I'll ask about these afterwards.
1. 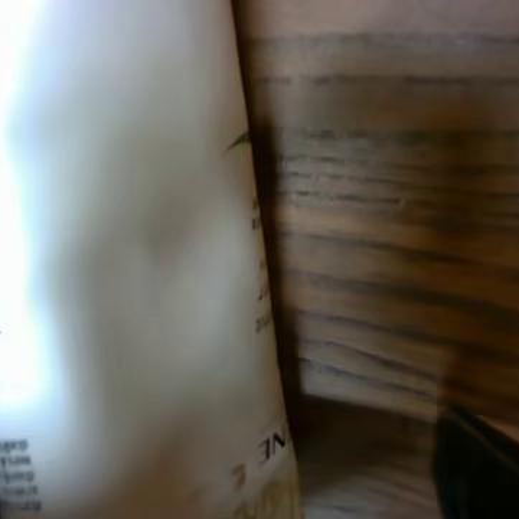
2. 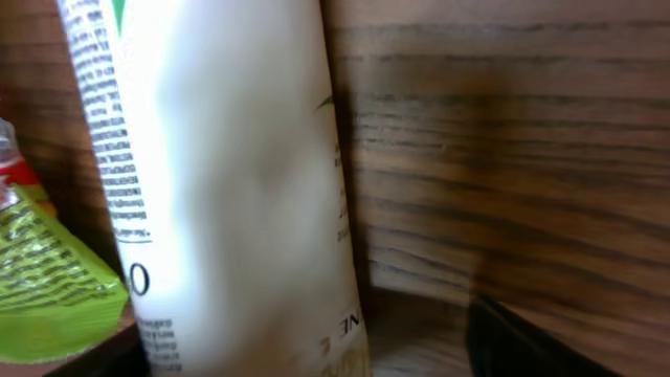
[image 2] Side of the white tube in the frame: left.
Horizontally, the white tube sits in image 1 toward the left.
